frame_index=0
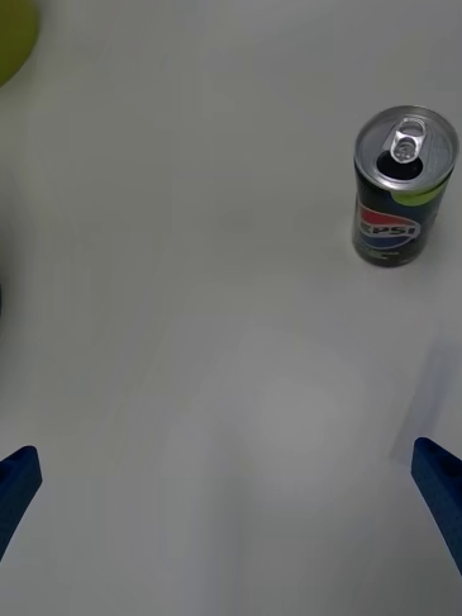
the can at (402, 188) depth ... 0.252 metres
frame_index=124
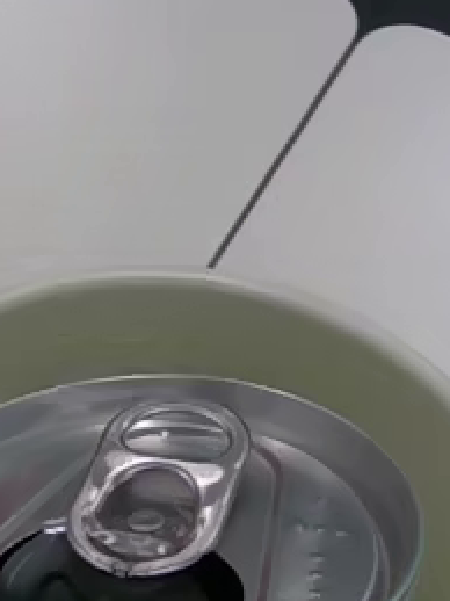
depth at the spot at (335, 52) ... 0.628 metres
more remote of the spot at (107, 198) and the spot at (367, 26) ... the spot at (367, 26)
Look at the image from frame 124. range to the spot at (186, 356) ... 0.270 metres
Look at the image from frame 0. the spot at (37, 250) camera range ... 0.414 metres
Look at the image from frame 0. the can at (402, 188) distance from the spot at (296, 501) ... 0.196 metres
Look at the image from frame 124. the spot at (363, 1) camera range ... 1.901 metres
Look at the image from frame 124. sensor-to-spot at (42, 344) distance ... 0.262 metres
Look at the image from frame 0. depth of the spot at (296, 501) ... 0.310 metres
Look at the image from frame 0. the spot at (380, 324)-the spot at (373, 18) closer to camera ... the spot at (380, 324)
